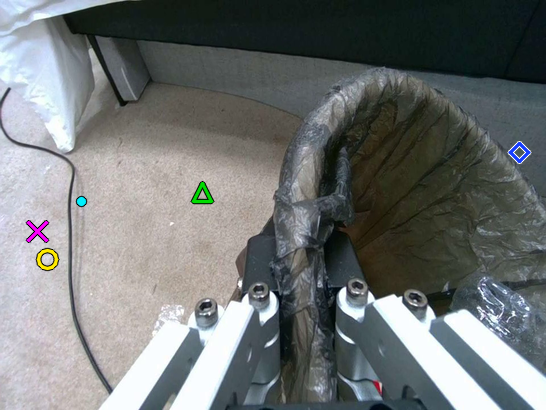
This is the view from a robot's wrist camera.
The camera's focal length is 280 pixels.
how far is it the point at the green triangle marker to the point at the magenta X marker 40.5 cm
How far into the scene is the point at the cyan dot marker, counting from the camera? 69.1 cm
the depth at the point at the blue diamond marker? 55.7 cm
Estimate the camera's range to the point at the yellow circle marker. 61.9 cm
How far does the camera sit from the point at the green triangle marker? 66.7 cm
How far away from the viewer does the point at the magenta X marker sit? 66.0 cm
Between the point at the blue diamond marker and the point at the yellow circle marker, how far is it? 102.9 cm
